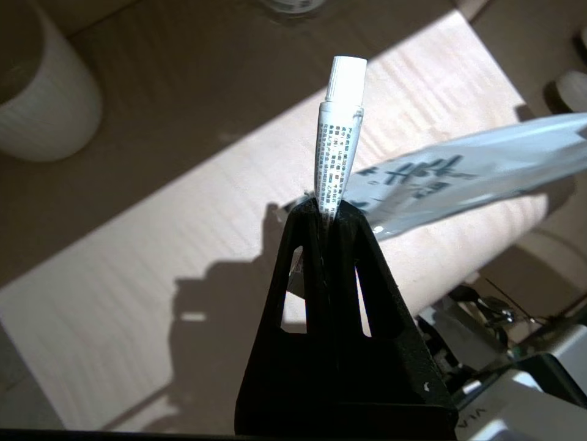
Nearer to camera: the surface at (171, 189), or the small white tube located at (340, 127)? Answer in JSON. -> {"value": "small white tube located at (340, 127)"}
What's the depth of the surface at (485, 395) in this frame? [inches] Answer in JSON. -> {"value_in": 16.9}
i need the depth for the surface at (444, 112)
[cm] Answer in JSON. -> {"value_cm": 35.5}
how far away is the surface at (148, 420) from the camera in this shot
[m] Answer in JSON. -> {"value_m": 0.295}
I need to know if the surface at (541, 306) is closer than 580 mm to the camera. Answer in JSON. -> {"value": false}
